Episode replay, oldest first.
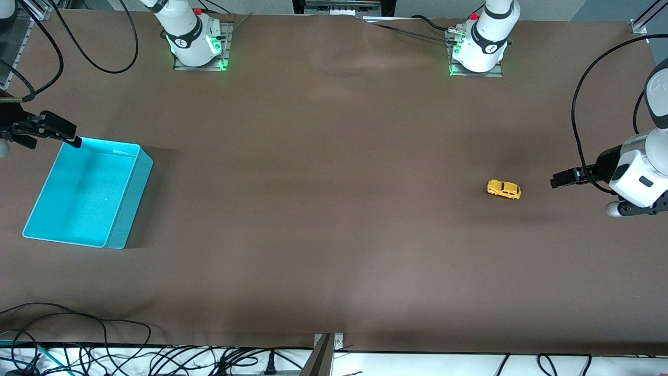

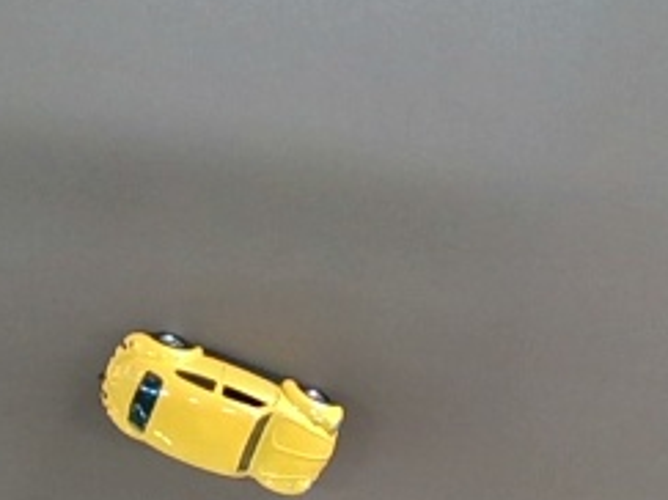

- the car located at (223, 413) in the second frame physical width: 4.7cm
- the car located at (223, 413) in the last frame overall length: 10.6cm
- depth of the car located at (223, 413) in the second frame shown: 44.8cm
